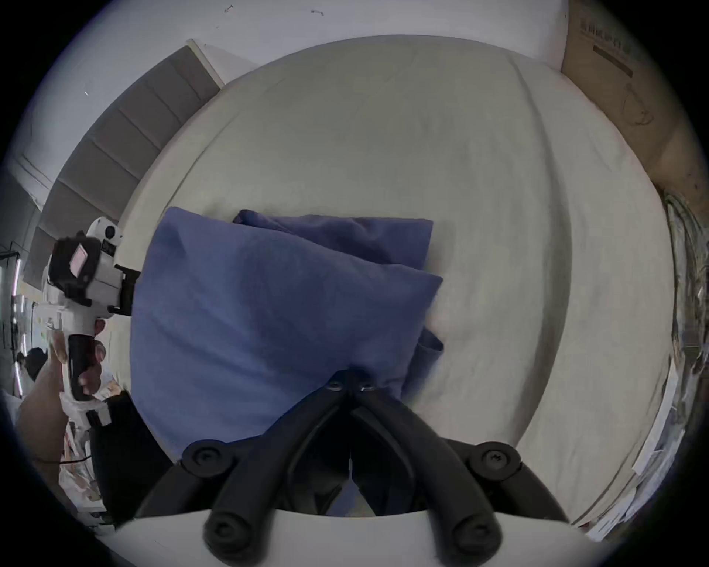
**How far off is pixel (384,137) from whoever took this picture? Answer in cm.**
16.1 cm

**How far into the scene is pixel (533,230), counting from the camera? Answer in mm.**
110 mm

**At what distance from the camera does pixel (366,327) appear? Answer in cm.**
10.9 cm

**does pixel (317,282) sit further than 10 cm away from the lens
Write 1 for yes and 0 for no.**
1

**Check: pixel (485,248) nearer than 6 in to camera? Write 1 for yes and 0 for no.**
1

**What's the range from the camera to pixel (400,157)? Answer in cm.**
15.0 cm

